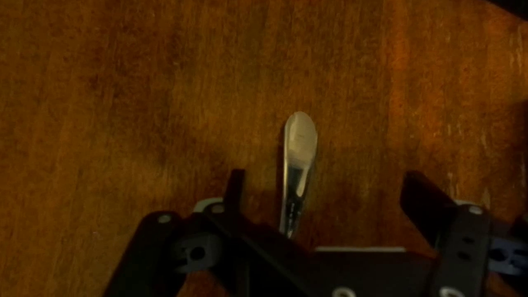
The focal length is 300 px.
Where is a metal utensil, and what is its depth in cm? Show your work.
Pixel: (299, 128)
Opposite edges: (296, 229), (302, 112)
Span in the image = sqrt((302 - 296)**2 + (229 - 112)**2) = 117 px
Real span ~ 7.0 cm
Distance = focal length * real span / span in the image = 300 * 7.0 / 117 = 17.9 cm
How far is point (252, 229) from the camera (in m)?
0.097
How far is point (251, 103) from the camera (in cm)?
18.6
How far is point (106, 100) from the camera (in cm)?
17.0
